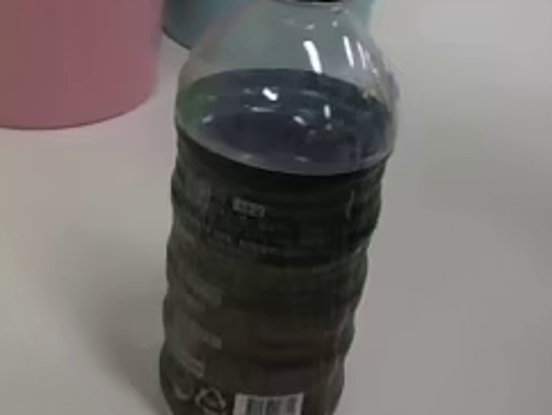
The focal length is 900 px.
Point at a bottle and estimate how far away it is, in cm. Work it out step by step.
Position in the image: (279, 188)
Opposite edges: (175, 168), (382, 180)
Span in pixels = √((382 − 175)² + (180 − 168)²) = 207 px
Real span ≈ 6.3 cm
Distance = focal length × real span ÷ span in pixels = 900 × 6.3 ÷ 207 = 27.4 cm
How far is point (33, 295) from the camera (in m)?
0.38
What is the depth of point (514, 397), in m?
0.35
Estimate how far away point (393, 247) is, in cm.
43.7
